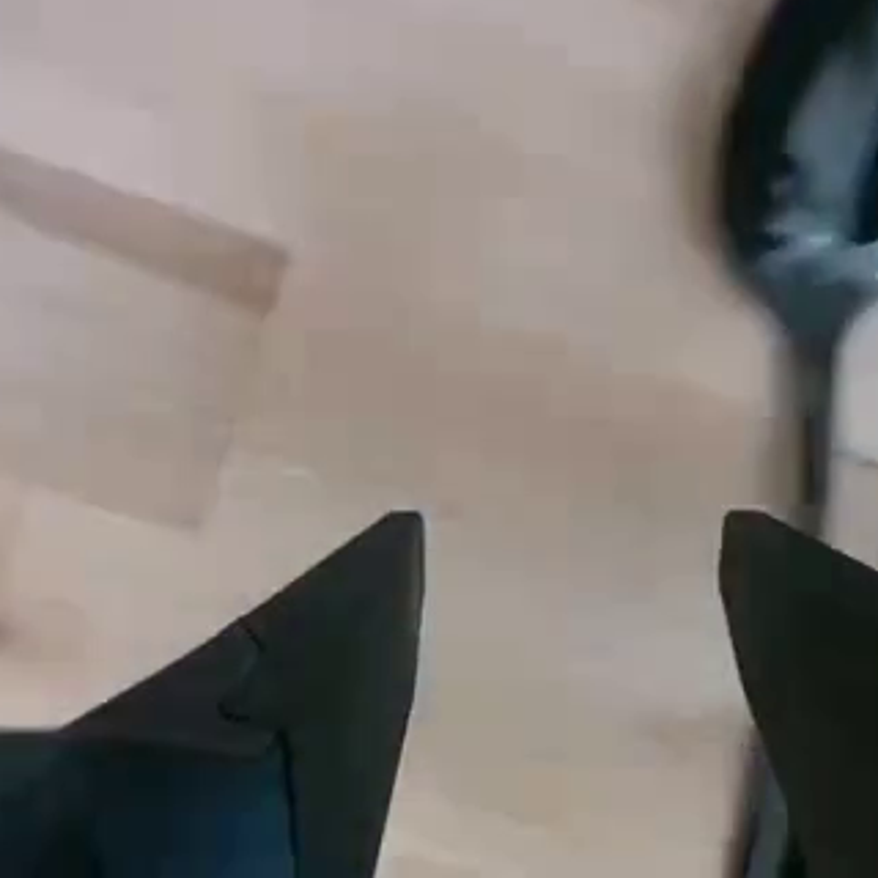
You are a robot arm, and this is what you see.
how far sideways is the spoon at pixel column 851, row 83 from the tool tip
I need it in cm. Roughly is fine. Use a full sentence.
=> To line the gripper up with the spoon at pixel column 851, row 83, it needs to move 4 cm to the right.
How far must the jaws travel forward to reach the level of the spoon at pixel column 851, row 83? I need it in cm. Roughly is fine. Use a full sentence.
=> Along the tool axis, the spoon at pixel column 851, row 83 sits beyond the tool tip by 3 cm.
